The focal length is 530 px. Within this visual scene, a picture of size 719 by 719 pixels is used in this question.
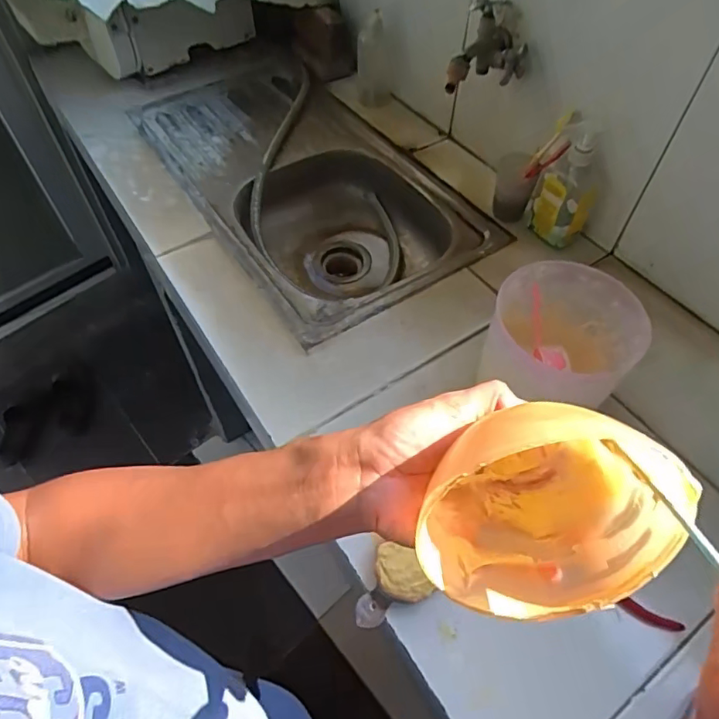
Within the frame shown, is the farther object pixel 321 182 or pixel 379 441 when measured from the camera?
pixel 321 182

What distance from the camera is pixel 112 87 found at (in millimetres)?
1225

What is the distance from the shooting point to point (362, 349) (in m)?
0.740

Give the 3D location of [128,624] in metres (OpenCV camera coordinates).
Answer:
(-0.152, 0.173, 0.353)

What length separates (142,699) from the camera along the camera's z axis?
1.003 feet

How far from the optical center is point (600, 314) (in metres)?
0.624

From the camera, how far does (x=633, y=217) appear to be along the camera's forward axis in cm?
76.6

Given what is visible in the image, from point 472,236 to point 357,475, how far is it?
2.199ft

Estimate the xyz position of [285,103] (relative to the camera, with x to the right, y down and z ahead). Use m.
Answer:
(-0.163, -0.564, 1.127)

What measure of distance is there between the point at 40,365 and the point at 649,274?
1660 millimetres

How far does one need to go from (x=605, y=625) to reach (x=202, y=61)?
129.7cm

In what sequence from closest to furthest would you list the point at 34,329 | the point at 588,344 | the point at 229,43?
the point at 588,344 → the point at 229,43 → the point at 34,329

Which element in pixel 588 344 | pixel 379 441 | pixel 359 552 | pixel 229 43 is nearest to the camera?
pixel 379 441

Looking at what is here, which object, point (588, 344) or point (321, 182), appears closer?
point (588, 344)

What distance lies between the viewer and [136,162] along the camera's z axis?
1004 mm

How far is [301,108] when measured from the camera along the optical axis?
41.15 inches

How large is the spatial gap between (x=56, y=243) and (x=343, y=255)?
4.131 ft

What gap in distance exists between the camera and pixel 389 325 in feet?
2.487

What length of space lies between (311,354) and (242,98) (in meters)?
0.710

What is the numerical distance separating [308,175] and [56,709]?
3.048 ft

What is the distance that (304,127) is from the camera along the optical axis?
3.384 feet

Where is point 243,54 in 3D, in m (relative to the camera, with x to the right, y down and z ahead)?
(-0.262, -0.688, 1.150)

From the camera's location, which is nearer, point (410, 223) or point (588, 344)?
point (588, 344)
